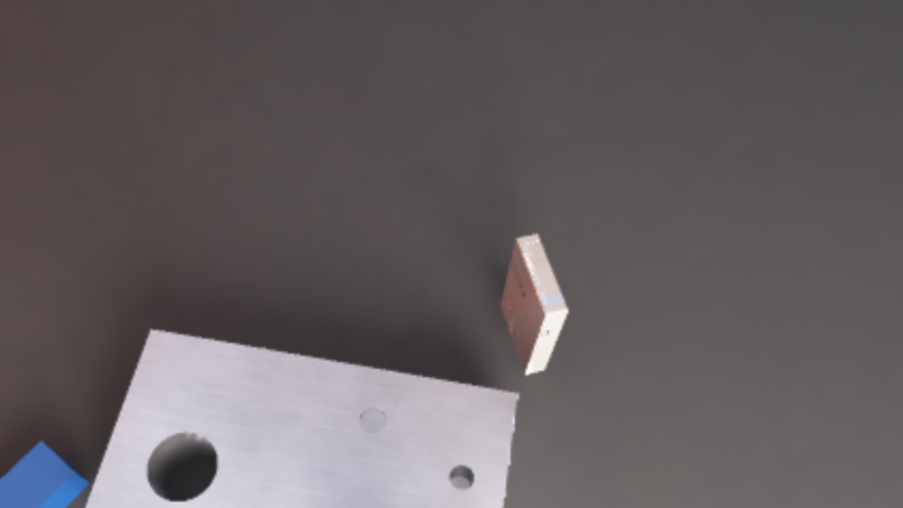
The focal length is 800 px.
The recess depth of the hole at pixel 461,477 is 0.02 m.
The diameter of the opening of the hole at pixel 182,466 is 0.04 m.
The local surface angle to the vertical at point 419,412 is 90°.
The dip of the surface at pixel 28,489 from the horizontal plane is 0°.
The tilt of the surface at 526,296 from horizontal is 89°.
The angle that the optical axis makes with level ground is 59°.
